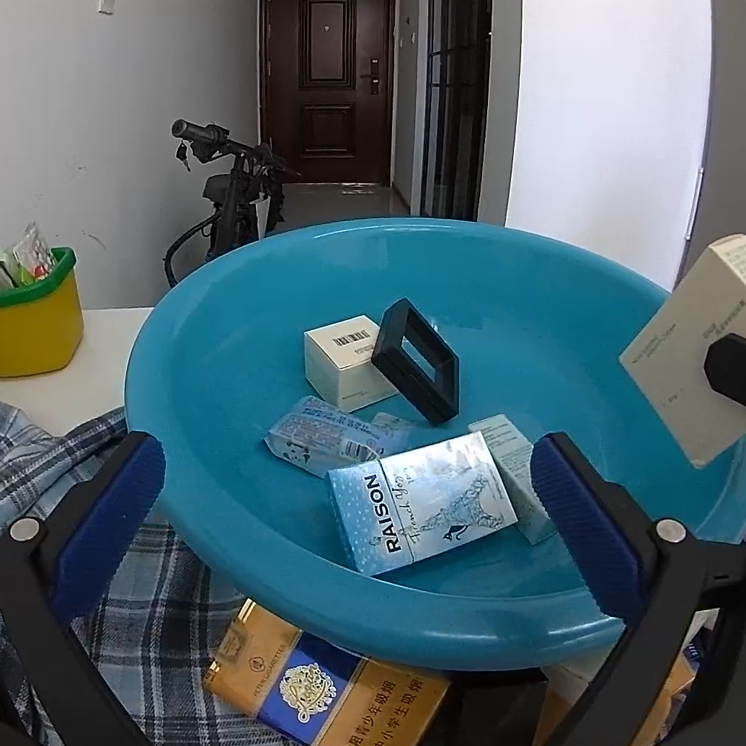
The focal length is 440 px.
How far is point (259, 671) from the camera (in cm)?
12.4
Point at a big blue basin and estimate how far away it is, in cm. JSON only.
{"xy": [220, 339], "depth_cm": 26.0}
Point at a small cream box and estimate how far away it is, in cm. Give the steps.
Pixel: (346, 357)
Edges: (333, 324), (359, 408)
Apparent size = sqrt((359 - 333)^2 + (408 - 324)^2) = 88 px
Real size: about 6.2 cm
Depth = focal length * real size / apparent size = 440 * 6.2 / 88 = 31.0 cm
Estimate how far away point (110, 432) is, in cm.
22.1
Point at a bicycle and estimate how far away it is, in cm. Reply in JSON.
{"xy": [234, 195], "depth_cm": 98.8}
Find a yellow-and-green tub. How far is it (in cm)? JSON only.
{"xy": [11, 318], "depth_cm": 28.8}
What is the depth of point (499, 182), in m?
1.502
